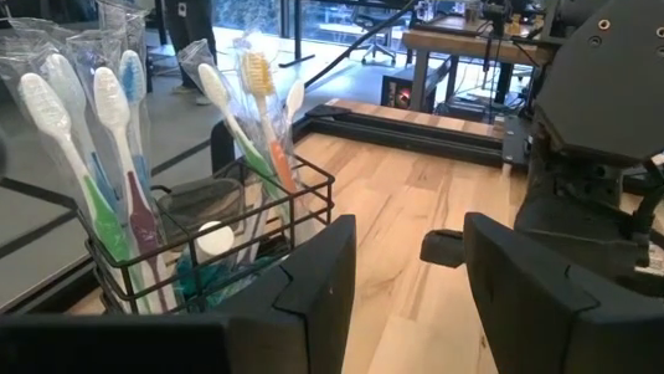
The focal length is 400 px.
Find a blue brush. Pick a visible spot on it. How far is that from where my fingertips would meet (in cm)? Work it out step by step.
Where the fingertips would meet: pixel (414, 224), depth ≈ 11.0 cm
Blue brush: pixel (133, 75), depth ≈ 23.6 cm
Forward = object depth - fingertip depth = 23.6 - 11.0 = 12.6 cm
Right of the fingertips ≈ -15.4 cm
Down from the fingertips ≈ -6.6 cm
Total distance = √(forward² + right² + down²) = √(12.6² + (-15.4)² + (-6.6)²) = 21.0 cm
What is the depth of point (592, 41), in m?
0.19
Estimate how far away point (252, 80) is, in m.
0.27
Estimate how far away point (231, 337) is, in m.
0.04
